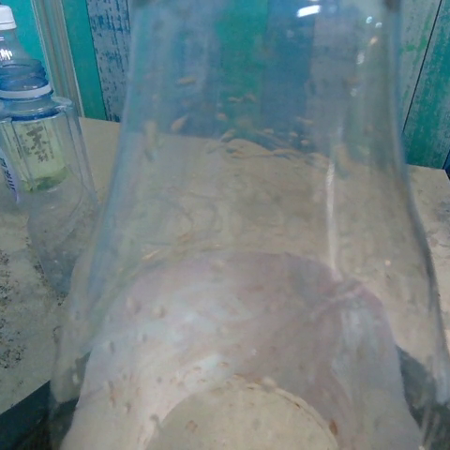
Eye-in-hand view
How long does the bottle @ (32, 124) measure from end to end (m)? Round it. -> 0.14
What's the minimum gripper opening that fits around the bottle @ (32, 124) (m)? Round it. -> 0.05
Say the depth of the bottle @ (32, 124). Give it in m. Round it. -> 0.23
